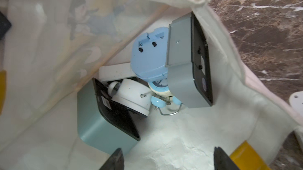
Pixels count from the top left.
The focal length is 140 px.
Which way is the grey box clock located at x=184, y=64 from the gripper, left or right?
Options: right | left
right

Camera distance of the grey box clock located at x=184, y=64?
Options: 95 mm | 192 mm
192 mm

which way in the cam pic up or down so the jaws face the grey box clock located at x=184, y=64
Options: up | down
up

